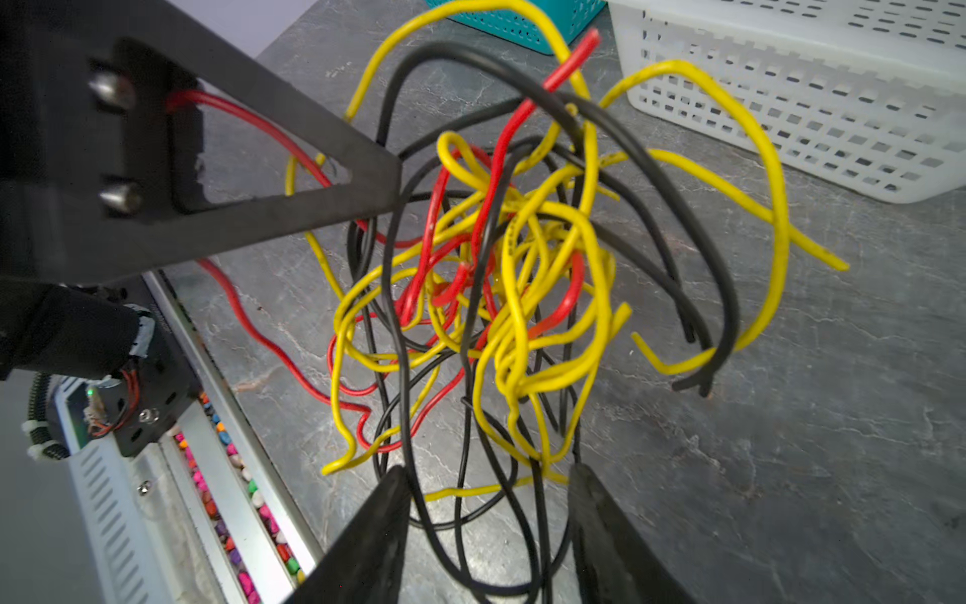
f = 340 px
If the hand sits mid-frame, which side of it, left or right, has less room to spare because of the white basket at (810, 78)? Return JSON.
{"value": "right"}
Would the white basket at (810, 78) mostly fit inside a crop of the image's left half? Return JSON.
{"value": "no"}
